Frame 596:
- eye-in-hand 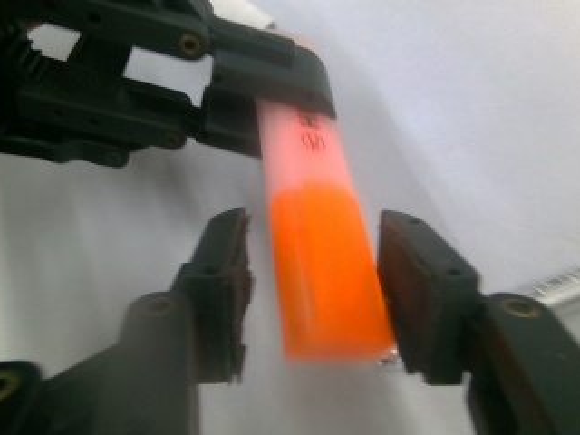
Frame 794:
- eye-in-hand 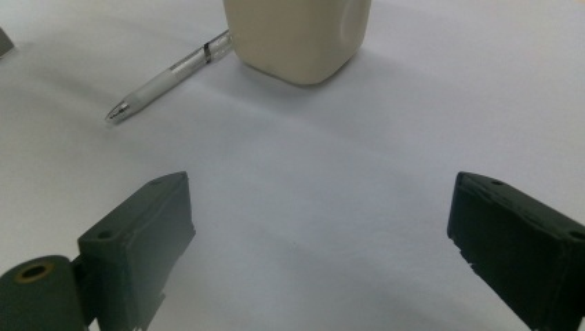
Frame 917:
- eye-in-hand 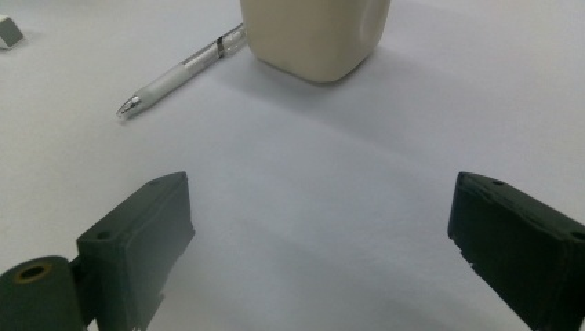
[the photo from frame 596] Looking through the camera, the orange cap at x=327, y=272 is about 8.3 cm away.
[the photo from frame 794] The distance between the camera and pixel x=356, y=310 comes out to 12.1 cm.
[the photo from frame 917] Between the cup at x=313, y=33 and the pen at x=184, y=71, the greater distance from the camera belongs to the pen.
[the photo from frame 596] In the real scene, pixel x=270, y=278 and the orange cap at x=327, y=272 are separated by 8.1 cm, point to point.
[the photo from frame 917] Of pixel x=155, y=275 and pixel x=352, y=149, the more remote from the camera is pixel x=352, y=149.
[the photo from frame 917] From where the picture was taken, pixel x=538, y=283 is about 6.5 cm away.
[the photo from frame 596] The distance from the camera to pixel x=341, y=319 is 7.9 cm.
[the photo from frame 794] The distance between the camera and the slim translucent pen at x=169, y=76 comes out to 21.0 cm.
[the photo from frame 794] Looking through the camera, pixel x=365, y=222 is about 14.5 cm away.
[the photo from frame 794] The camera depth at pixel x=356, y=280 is 12.8 cm.
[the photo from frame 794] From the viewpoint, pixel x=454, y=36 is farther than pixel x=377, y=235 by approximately 10.6 cm.
